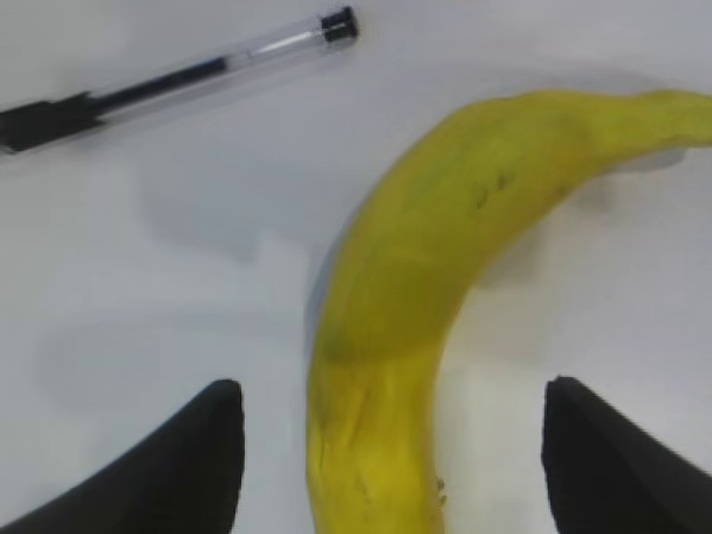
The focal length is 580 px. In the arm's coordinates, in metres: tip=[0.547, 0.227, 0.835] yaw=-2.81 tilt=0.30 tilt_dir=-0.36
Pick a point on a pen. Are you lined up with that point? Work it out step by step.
Pen: pixel (177, 76)
Spot straight below the gripper: (410, 382)
Error right in the image ~ -0.077 m
Error up in the image ~ 0.076 m
Image right, in the arm's axes = (cos(yaw), sin(yaw)) = (cos(-2.81), sin(-2.81)) = (-0.946, -0.326)
Image up, in the arm's axes = (-sin(yaw), cos(yaw)) = (0.326, -0.946)
Move = error right * image right + error up * image up = -0.077 * (-0.946, -0.326) + 0.076 * (0.326, -0.946) = (0.098, -0.047) m
Target = tip + move = (0.547, 0.227) + (0.098, -0.047) = (0.645, 0.180) m
Length of the move = sqrt(0.098**2 + (-0.047)**2) = 0.109 m
Lined up (within 0.02 m)? 0.109 >= 0.02, so no
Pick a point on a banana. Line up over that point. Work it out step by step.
Banana: pixel (415, 287)
Spot straight below the gripper: (410, 382)
Error right in the image ~ 0.001 m
Error up in the image ~ 0.023 m
Image right, in the arm's axes = (cos(yaw), sin(yaw)) = (cos(-2.81), sin(-2.81)) = (-0.946, -0.326)
Image up, in the arm's axes = (-sin(yaw), cos(yaw)) = (0.326, -0.946)
Move = error right * image right + error up * image up = 0.001 * (-0.946, -0.326) + 0.023 * (0.326, -0.946) = (0.007, -0.022) m
Target = tip + move = (0.547, 0.227) + (0.007, -0.022) = (0.554, 0.205) m
Length of the move = sqrt(0.007**2 + (-0.022)**2) = 0.023 m
Lined up before moving (within 0.02 m)? 0.023 >= 0.02, so no
